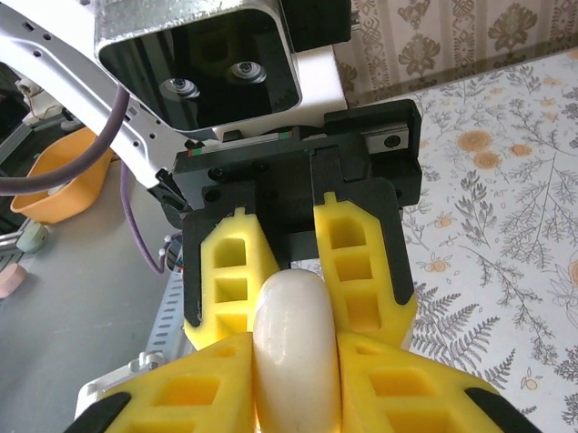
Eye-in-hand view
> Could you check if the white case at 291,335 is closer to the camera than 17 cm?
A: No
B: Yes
B
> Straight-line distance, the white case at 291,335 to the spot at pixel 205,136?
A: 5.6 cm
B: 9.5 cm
B
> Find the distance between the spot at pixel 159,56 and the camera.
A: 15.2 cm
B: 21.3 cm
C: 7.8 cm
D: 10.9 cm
C
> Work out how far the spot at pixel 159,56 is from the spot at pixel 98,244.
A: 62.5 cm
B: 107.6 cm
A
